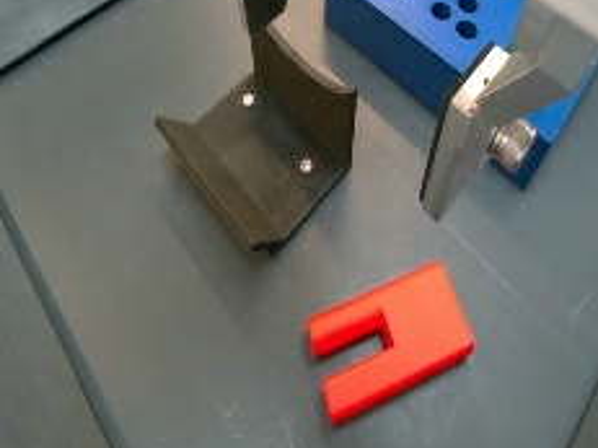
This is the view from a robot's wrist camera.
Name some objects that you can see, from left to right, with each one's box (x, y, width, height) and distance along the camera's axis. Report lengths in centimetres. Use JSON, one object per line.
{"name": "black plastic holder", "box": [155, 26, 202, 225], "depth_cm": 34.7}
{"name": "red U-shaped block", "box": [305, 262, 169, 163], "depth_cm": 26.6}

